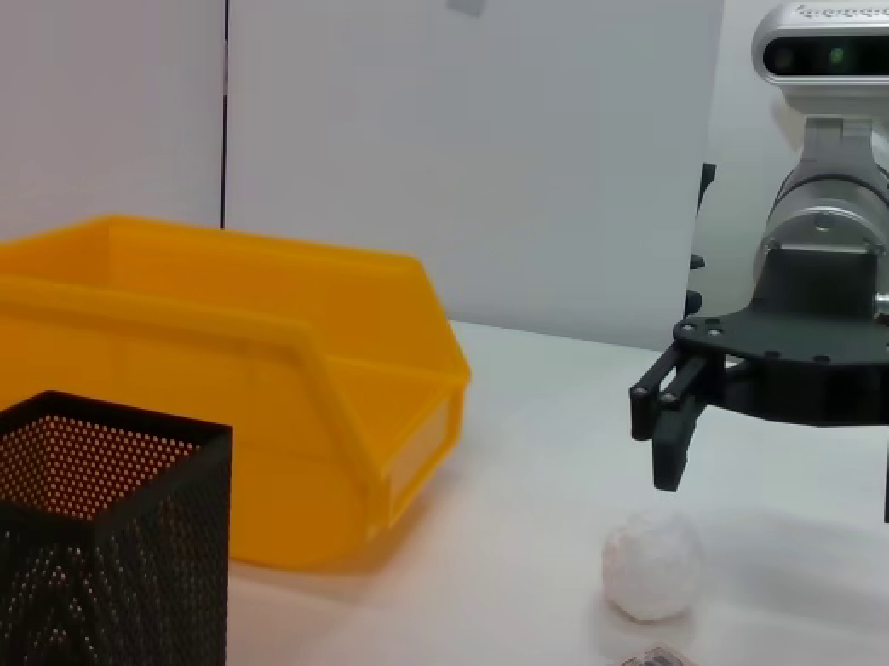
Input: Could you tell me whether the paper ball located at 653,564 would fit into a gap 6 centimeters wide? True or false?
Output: True.
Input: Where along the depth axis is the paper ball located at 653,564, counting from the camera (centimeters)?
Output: 46.9 centimeters.
